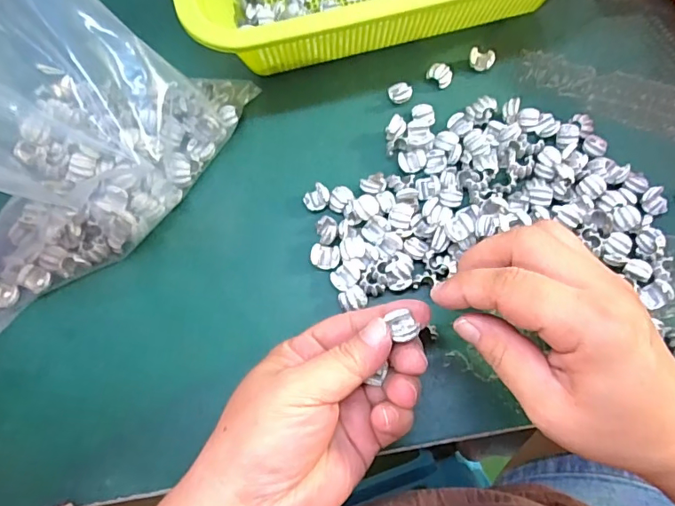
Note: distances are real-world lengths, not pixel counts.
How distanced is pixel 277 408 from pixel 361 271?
4.15 inches

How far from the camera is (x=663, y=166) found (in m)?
0.304

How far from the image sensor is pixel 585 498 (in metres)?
0.400

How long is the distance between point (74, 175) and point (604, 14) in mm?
376

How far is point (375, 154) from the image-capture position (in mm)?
326

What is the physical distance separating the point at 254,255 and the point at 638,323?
0.215 metres

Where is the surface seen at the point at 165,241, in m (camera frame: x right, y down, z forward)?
(-0.107, -0.007, 0.319)

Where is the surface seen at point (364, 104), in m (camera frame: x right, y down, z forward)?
(0.019, -0.103, 0.342)

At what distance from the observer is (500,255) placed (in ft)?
0.700

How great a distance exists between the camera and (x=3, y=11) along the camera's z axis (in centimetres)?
24.9

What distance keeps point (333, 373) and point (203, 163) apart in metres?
0.178

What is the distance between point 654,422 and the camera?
0.573 ft

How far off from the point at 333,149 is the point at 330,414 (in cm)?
18.1

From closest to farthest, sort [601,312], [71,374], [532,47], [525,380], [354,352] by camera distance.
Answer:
[601,312] → [525,380] → [354,352] → [71,374] → [532,47]

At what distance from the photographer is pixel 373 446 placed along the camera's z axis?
9.37 inches

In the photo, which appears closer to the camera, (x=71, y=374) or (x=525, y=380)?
(x=525, y=380)

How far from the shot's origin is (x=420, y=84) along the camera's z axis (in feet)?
1.115

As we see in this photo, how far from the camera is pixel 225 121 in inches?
13.00

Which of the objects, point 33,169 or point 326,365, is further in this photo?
point 33,169

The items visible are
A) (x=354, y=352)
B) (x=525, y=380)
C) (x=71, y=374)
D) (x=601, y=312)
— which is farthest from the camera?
(x=71, y=374)

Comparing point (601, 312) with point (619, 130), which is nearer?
point (601, 312)

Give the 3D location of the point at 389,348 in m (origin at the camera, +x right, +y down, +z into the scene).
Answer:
(0.024, 0.044, 0.228)

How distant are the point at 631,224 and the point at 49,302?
35.3cm
